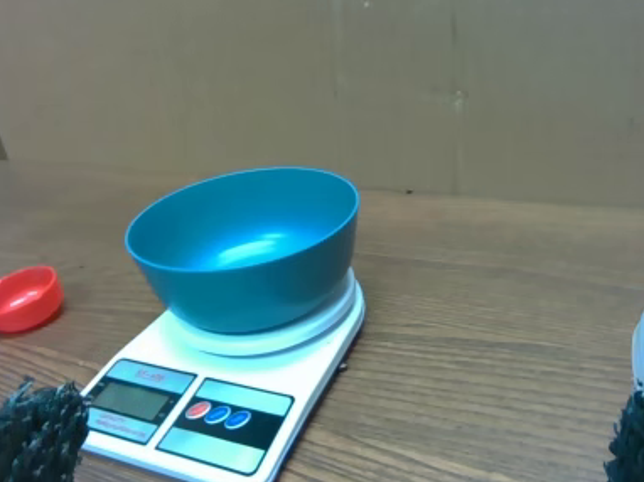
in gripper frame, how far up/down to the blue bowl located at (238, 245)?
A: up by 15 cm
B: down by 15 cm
B: down by 15 cm
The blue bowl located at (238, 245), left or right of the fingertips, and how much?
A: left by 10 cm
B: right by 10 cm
A: left by 10 cm
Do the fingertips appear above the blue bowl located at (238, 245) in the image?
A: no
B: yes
A: no
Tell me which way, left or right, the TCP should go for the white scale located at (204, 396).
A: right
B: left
B: left
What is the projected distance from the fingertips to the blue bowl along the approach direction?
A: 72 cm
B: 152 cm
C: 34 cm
C: 34 cm
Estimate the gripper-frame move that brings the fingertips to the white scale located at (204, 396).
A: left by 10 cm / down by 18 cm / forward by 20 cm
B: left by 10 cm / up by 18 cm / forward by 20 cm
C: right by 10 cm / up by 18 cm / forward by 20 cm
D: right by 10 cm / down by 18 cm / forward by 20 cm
A: left by 10 cm / down by 18 cm / forward by 20 cm
